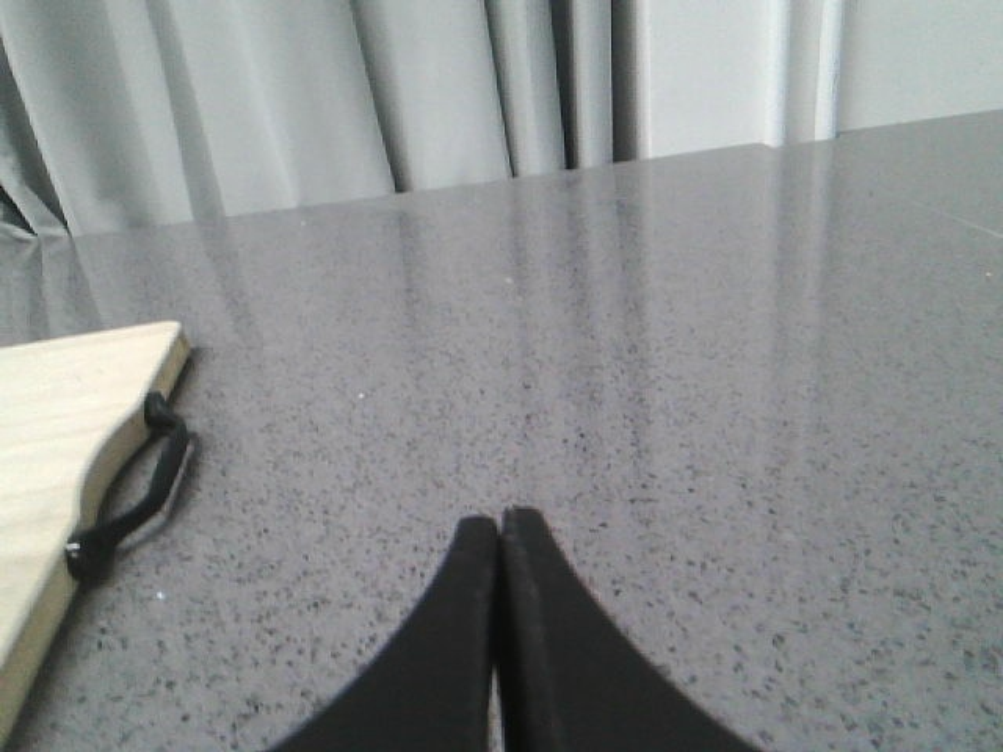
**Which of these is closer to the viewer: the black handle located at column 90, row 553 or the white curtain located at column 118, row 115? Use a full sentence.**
For the black handle located at column 90, row 553 versus the white curtain located at column 118, row 115, closer to the camera is the black handle.

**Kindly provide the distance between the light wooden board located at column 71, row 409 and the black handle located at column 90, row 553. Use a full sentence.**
The distance separating the light wooden board located at column 71, row 409 and the black handle located at column 90, row 553 is roughly 4.1 inches.

